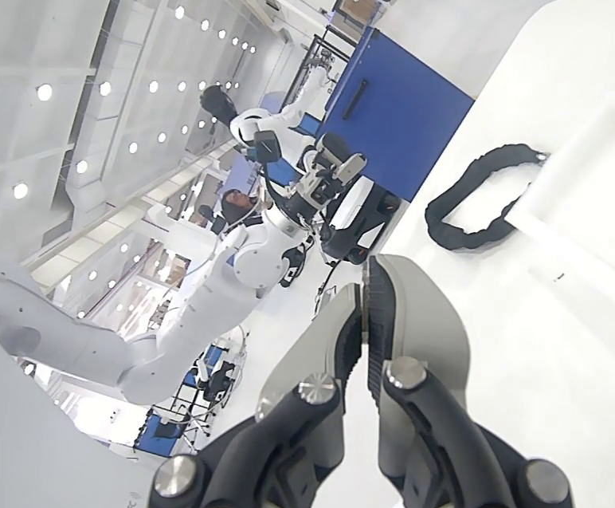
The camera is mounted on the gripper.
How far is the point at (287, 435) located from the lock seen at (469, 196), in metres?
about 0.584m
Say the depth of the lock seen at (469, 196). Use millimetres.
about 585mm
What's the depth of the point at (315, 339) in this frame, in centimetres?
about 10.2cm
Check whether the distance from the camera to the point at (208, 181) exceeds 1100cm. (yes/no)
no
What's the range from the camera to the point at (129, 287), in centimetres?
about 567.3cm
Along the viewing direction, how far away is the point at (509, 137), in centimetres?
about 56.2cm
